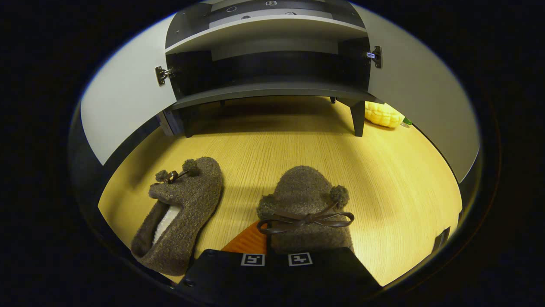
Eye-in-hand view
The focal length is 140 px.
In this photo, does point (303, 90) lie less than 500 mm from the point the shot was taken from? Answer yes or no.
yes
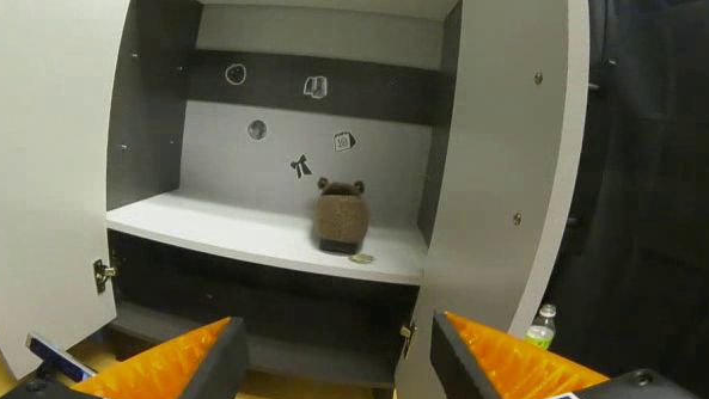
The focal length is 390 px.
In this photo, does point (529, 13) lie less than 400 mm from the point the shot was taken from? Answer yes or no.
yes
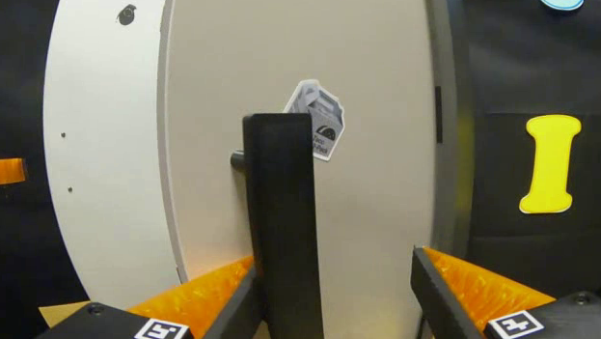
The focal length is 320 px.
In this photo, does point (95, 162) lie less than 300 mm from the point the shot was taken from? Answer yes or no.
no
